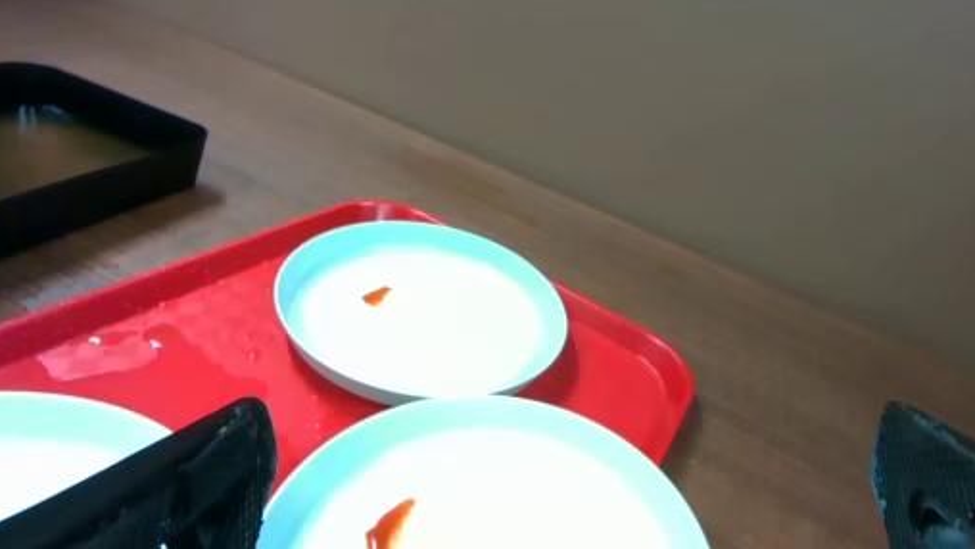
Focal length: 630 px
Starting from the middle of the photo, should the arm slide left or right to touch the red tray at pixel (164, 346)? left
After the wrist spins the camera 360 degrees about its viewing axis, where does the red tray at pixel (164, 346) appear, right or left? left
